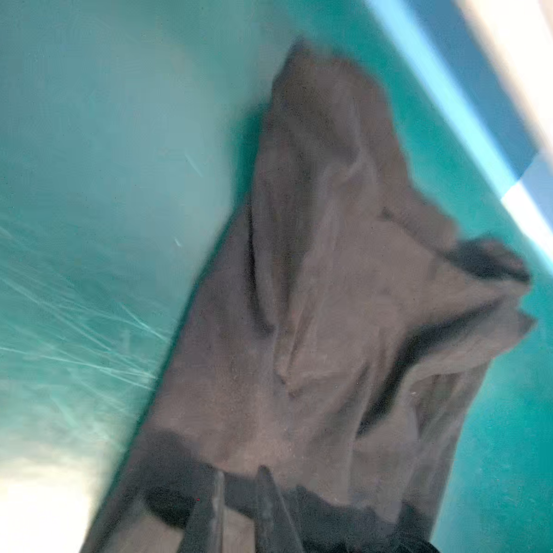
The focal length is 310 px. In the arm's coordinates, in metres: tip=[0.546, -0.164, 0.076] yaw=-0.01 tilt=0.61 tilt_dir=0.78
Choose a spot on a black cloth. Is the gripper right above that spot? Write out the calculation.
Black cloth: at (352, 317)
Going straight down, the gripper lands at: (187, 400)
Gap right in the image ≈ 0.095 m
Gap up in the image ≈ 0.028 m
Image right, in the arm's axes = (cos(yaw), sin(yaw)) = (cos(-0.01), sin(-0.01)) = (1.000, -0.010)
Image up, in the arm's axes = (-sin(yaw), cos(yaw)) = (0.010, 1.000)
Move = gap right × image right + gap up × image up = 0.095 × (1.000, -0.010) + 0.028 × (0.010, 1.000) = (0.095, 0.027) m
New position = tip + move = (0.546, -0.164) + (0.095, 0.027) = (0.641, -0.137) m
Distance to move = √(0.095² + 0.027²) = 0.099 m
Lined up (within 0.02 m)? 0.099 ≥ 0.02, so no
